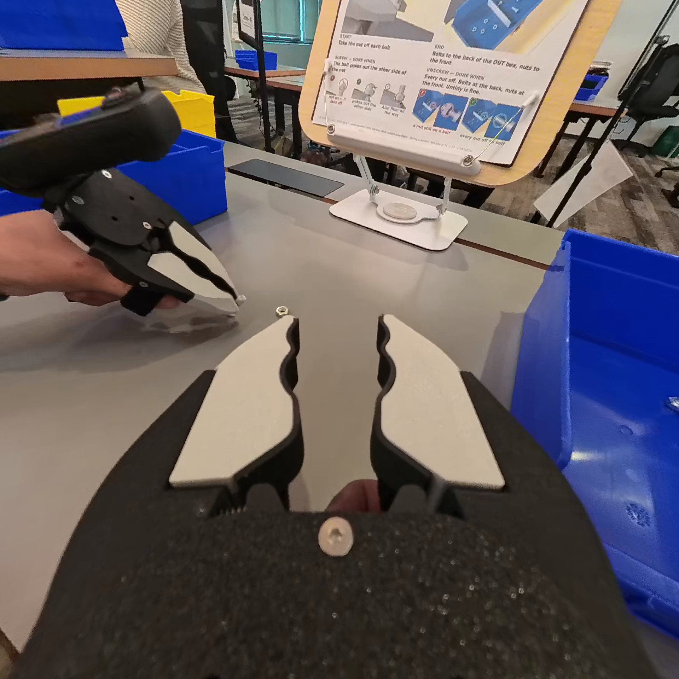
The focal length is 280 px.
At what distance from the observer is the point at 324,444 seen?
226 mm

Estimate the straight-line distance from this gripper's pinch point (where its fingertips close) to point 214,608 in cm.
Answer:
11.5

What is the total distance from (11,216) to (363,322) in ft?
0.978

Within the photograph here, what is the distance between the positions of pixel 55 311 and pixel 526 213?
310.1 cm

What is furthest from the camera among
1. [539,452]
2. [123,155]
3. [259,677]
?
[123,155]

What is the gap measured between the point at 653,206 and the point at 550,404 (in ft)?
13.797

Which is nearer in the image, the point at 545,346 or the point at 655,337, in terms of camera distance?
the point at 545,346

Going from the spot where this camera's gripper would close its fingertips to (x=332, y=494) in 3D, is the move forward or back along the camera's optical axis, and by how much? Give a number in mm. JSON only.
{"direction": "forward", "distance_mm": 58}

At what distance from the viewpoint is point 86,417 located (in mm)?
227

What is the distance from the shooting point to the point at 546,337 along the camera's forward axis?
0.739 feet

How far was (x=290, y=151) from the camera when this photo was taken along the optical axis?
2757 millimetres

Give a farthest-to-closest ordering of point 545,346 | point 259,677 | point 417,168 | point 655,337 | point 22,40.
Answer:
point 22,40 > point 417,168 > point 655,337 > point 545,346 > point 259,677

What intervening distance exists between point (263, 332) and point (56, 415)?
0.235 metres

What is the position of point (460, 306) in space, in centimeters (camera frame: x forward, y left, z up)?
(36.1, -15.3, 4.2)

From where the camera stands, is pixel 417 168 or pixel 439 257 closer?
pixel 417 168

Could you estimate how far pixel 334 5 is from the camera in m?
0.380

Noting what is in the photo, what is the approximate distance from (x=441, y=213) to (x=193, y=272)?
436 millimetres

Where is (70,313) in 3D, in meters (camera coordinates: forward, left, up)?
(0.302, 0.285, 0.028)

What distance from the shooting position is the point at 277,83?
7.100 feet

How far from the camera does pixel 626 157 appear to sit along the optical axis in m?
4.174

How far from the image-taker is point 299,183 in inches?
23.95

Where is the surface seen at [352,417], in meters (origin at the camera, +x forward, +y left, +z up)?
(0.244, -0.011, -0.067)

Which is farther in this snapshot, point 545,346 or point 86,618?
point 545,346

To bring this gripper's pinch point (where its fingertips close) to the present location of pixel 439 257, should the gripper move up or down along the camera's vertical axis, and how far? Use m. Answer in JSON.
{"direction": "up", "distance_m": 0.117}

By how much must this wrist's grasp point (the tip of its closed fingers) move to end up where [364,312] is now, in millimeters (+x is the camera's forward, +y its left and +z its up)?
(196, -31, 22)

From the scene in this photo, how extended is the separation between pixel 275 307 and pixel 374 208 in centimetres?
32.9

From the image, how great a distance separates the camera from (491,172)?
0.350m
